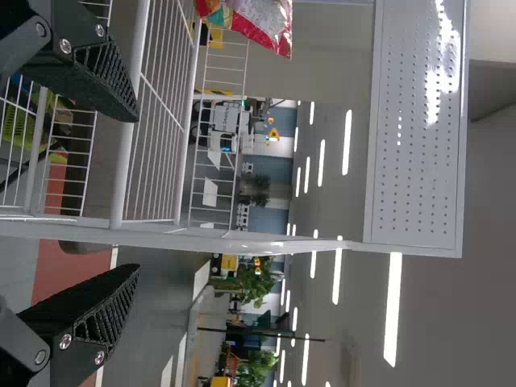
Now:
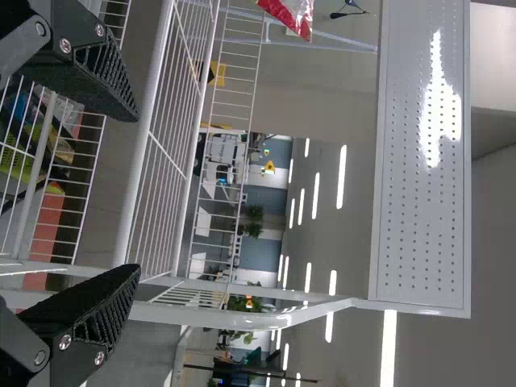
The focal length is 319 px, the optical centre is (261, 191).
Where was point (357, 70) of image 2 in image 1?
[359, 26]
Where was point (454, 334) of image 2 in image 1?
[456, 291]
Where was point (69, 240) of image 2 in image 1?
[76, 194]
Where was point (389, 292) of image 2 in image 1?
[383, 235]
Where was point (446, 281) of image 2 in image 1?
[438, 224]
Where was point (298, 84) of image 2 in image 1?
[299, 43]
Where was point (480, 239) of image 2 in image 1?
[484, 198]
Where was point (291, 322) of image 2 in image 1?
[283, 249]
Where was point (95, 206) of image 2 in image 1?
[99, 163]
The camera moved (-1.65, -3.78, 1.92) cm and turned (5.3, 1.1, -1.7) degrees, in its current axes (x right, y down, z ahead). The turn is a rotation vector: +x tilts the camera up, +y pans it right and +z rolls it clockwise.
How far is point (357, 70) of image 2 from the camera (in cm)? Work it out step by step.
Same point in image 1: (359, 26)
Lens distortion: small
With the camera's turn undone = (359, 26) rotated by (-5.3, -1.1, 1.7) degrees = (353, 65)
Shift in y = 65 − 70 = -5 px, too small to triangulate
Estimated depth ≈ 173.6 cm
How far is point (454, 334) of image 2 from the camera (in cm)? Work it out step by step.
Same point in image 1: (456, 291)
Lens distortion: small
With the camera's turn undone = (456, 291) rotated by (-5.3, -1.1, 1.7) degrees = (451, 329)
Shift in y = 329 − 334 = -5 px, too small to triangulate
Estimated depth ≈ 241.6 cm
